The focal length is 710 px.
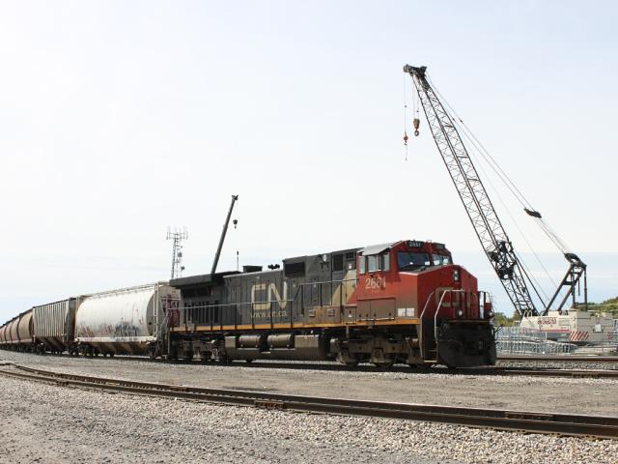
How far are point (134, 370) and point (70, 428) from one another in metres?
13.0

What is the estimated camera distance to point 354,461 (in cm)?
743

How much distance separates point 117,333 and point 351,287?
1569 centimetres

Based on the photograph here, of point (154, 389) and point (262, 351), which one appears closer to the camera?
point (154, 389)

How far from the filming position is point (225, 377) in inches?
749

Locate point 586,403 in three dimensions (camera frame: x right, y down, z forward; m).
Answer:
(4.44, 2.74, 11.34)

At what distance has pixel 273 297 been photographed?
24141 mm

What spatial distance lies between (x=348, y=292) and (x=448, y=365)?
13.2 ft

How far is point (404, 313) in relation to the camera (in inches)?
746

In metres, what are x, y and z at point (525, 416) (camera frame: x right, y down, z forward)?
(2.84, 2.41, 9.29)

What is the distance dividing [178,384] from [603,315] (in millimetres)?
38908

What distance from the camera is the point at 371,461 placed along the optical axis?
741 centimetres

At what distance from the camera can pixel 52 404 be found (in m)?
13.0

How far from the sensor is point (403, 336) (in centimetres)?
1923

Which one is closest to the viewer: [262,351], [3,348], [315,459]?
[315,459]

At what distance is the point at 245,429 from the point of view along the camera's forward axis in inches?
380

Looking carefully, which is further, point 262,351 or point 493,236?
point 493,236

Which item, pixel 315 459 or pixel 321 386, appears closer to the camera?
pixel 315 459

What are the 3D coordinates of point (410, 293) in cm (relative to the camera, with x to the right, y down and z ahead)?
(271, 163, 1888)

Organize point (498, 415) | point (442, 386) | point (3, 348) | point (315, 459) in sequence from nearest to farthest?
point (315, 459), point (498, 415), point (442, 386), point (3, 348)

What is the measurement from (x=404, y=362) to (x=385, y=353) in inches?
22.0

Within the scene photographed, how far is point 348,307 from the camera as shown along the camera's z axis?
67.6ft

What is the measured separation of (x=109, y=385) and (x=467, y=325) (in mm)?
9239
